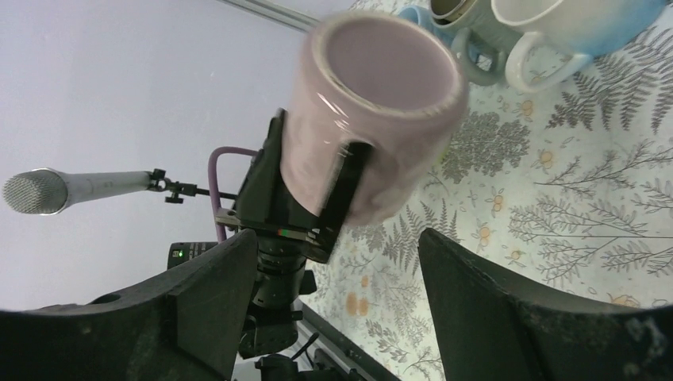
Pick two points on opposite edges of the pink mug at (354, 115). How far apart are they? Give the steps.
Actual size ≈ 7.7 cm
Endpoints: (292, 96), (447, 144)
Size in pixels = sqrt((447 - 292)^2 + (144 - 96)^2) = 162 px
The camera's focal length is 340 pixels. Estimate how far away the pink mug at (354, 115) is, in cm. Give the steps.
Depth = focal length * actual size / size in pixels = 340 * 7.7 / 162 = 16.2 cm
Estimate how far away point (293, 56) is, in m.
0.877
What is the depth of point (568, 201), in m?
0.282
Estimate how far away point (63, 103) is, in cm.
66.7
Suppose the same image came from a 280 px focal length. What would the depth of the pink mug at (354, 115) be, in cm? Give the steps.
Depth = focal length * actual size / size in pixels = 280 * 7.7 / 162 = 13.3 cm
